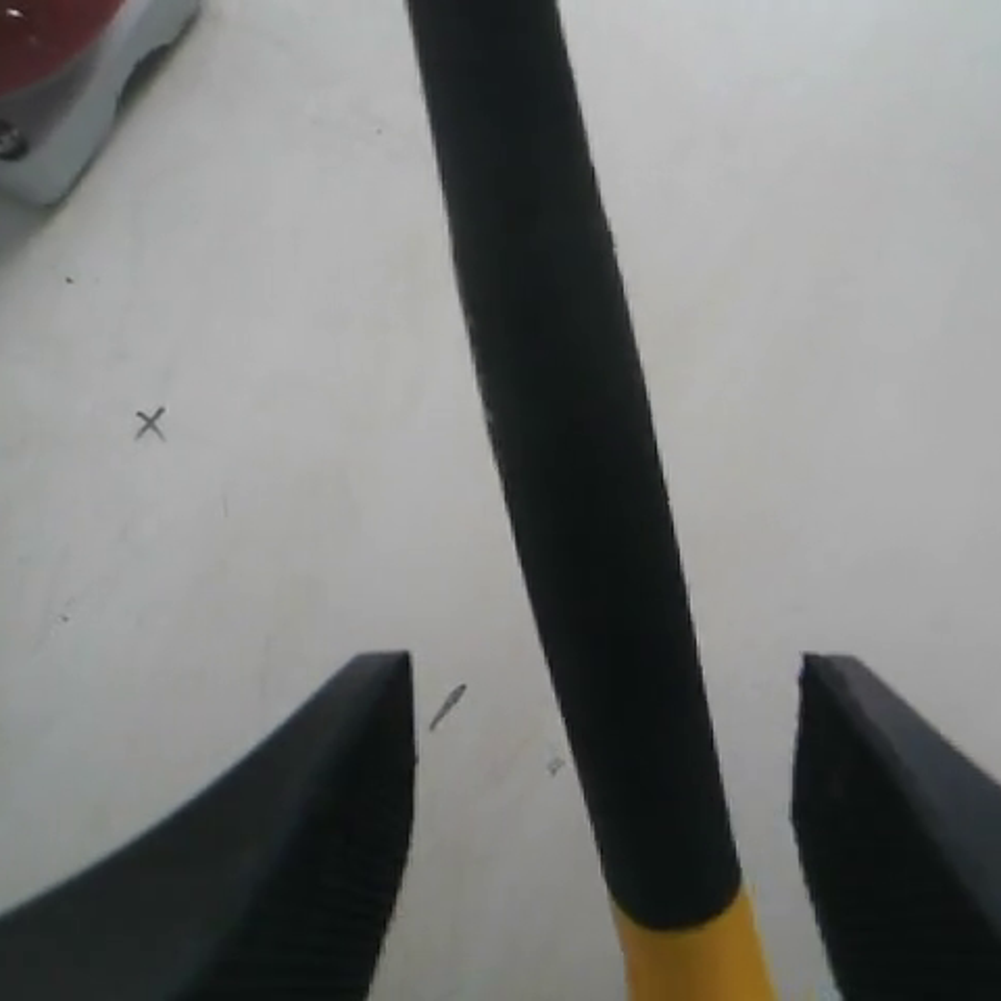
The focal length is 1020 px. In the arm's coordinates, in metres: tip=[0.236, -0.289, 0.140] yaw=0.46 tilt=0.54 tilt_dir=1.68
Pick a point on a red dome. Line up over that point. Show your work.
Red dome: pixel (3, 46)
Spot straight below the gripper: (488, 660)
Offset right in the image ≈ -0.114 m
Offset up in the image ≈ 0.137 m
Image right, in the arm's axes = (cos(yaw), sin(yaw)) = (cos(0.46), sin(0.46)) = (0.896, 0.444)
Image up, in the arm's axes = (-sin(yaw), cos(yaw)) = (-0.444, 0.896)
Move = offset right × image right + offset up × image up = -0.114 × (0.896, 0.444) + 0.137 × (-0.444, 0.896) = (-0.163, 0.072) m
New position = tip + move = (0.236, -0.289) + (-0.163, 0.072) = (0.073, -0.217) m
Length of the move = √((-0.163)² + 0.072²) = 0.178 m
Lined up before moving (within 0.02 m)? 0.178 ≥ 0.02, so no
